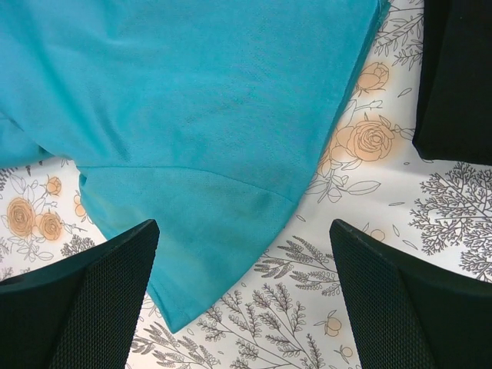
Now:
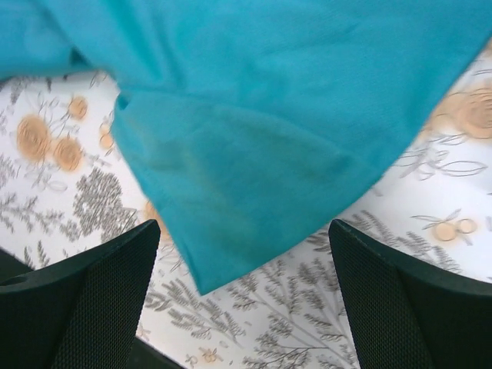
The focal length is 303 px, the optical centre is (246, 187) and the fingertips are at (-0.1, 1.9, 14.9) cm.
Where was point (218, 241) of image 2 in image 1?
[180, 282]
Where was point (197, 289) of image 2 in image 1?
[170, 328]
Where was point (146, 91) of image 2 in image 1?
[99, 168]
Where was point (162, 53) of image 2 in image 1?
[107, 136]
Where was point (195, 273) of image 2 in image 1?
[166, 314]
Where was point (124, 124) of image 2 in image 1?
[88, 196]
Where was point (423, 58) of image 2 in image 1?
[306, 107]
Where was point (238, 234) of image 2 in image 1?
[194, 273]
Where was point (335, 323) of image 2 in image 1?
[292, 339]
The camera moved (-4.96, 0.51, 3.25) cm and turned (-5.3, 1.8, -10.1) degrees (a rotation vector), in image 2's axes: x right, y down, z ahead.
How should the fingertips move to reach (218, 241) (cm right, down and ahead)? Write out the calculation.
Match in image 1: (180, 282)
Lens distortion: small
Corrected for the turn = (180, 282) rotated by (5.3, -1.8, 10.1) degrees = (159, 239)
Parallax in x = 159 - 218 = -59 px
Pixels from centre = 159 - 246 = -87 px
Depth = (focal length * move right - pixels from centre * move ahead) / parallax = (303 * (-4.96) - (-87) * 3.25) / (-59) = (-1502.88 - (-282.75)) / (-59) = -1220.13 / (-59) = 20.7 cm
Right of the camera = (x - centre x) * depth / focal length = (218 - 246) * 20.7 / 303 = -1.9 cm
Down from the camera = (y - centre y) * depth / focal length = (241 - 187) * 20.7 / 303 = 3.7 cm
Offset = (right, down, depth) - fingertips = (-1.9, 3.7, 20.7) - (-0.1, 1.9, 14.9) = (-1.8, 1.8, 5.8) cm
Would the fingertips close on that exact spot? no
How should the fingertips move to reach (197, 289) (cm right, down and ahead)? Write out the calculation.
Match in image 1: (170, 328)
Lens distortion: small
Corrected for the turn = (170, 328) rotated by (5.3, -1.8, 10.1) degrees = (142, 281)
Parallax in x = 142 - 197 = -55 px
Pixels from centre = 142 - 246 = -104 px
Depth = (focal length * move right - pixels from centre * move ahead) / parallax = (303 * (-4.96) - (-104) * 3.25) / (-55) = (-1502.88 - (-338)) / (-55) = -1164.88 / (-55) = 21.2 cm
Right of the camera = (x - centre x) * depth / focal length = (197 - 246) * 21.2 / 303 = -3.4 cm
Down from the camera = (y - centre y) * depth / focal length = (289 - 187) * 21.2 / 303 = 7.1 cm
Offset = (right, down, depth) - fingertips = (-3.4, 7.1, 21.2) - (-0.1, 1.9, 14.9) = (-3.3, 5.2, 6.3) cm
Would the fingertips close on that exact spot? no
